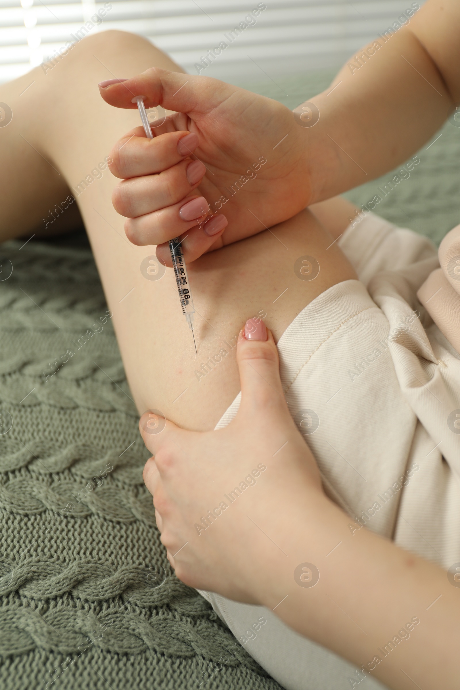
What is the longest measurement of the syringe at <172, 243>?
12.5 cm.
